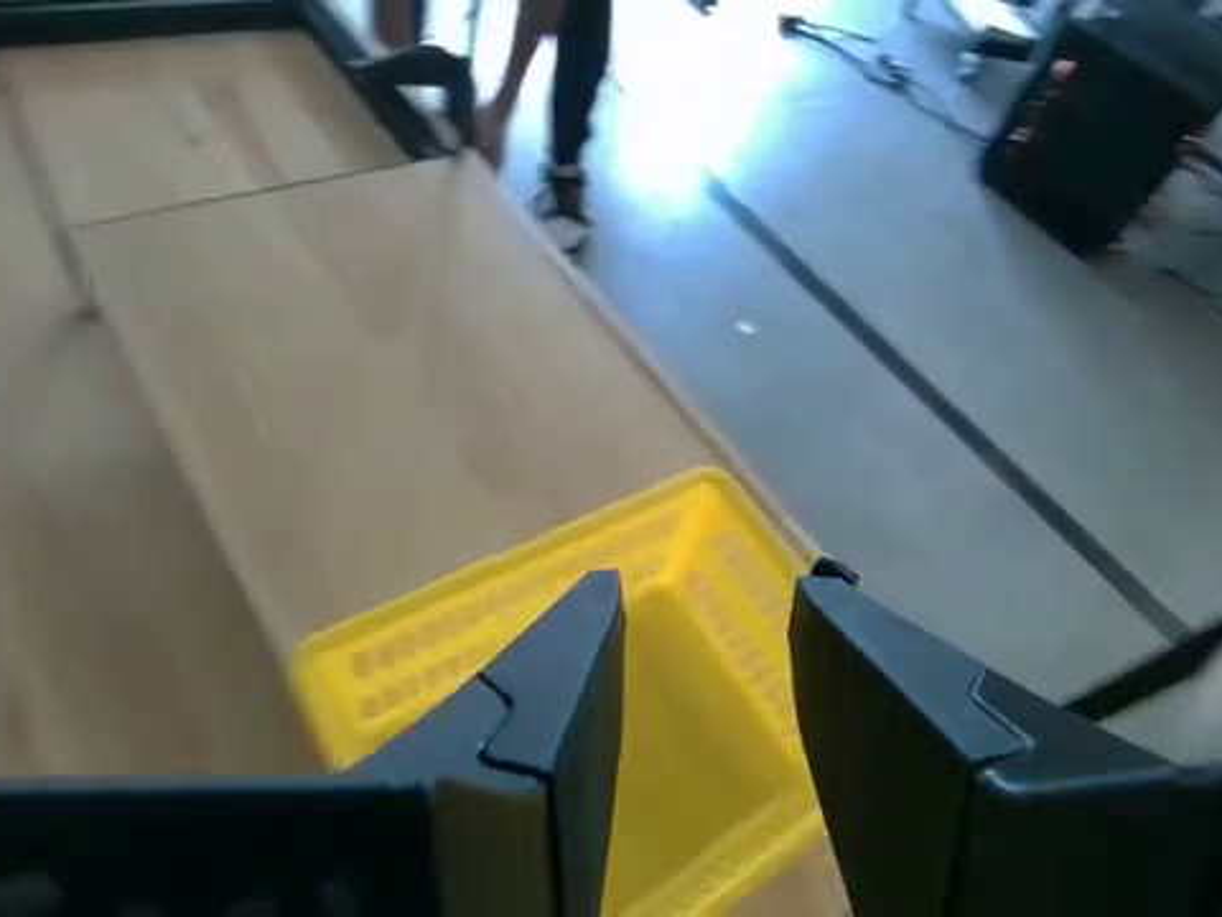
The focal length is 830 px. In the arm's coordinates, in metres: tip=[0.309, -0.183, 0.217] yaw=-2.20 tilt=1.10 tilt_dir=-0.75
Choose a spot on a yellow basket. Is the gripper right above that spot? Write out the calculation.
Yellow basket: at (716, 818)
Where the gripper would land: below the picture
Error right in the picture ≈ 0.059 m
Error up in the picture ≈ 0.034 m
Picture right, in the arm's axes = (cos(yaw), sin(yaw)) = (cos(-2.20), sin(-2.20)) = (-0.589, -0.808)
Picture up, in the arm's axes = (-sin(yaw), cos(yaw)) = (0.808, -0.589)
Move = error right × picture right + error up × picture up = 0.059 × (-0.589, -0.808) + 0.034 × (0.808, -0.589) = (-0.007, -0.068) m
Goal = tip + move = (0.309, -0.183) + (-0.007, -0.068) = (0.302, -0.251) m
Distance to move = √((-0.007)² + (-0.068)²) = 0.068 m
Lined up (within 0.02 m)? 0.068 ≥ 0.02, so no
